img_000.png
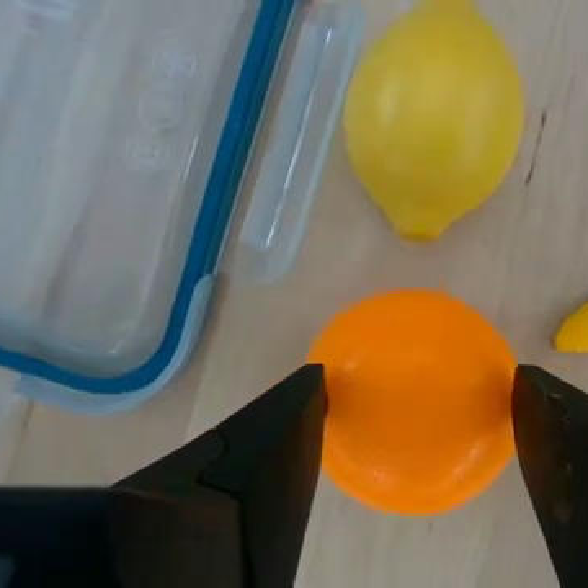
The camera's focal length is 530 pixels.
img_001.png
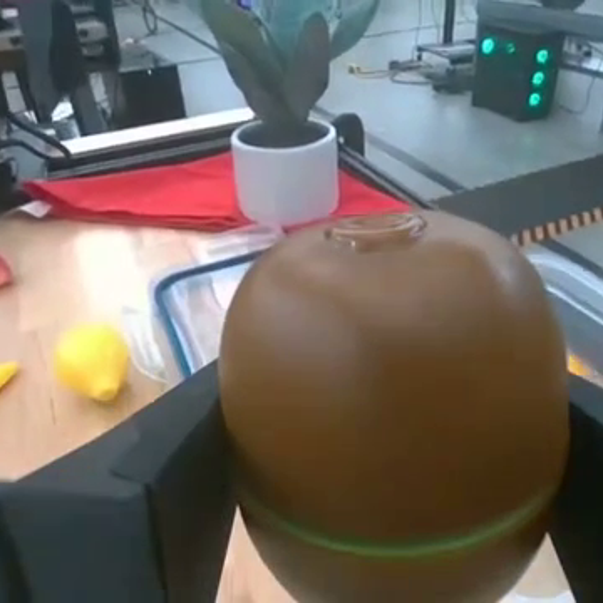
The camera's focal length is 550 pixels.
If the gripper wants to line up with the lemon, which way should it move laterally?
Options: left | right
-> left
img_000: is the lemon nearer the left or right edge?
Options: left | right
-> right
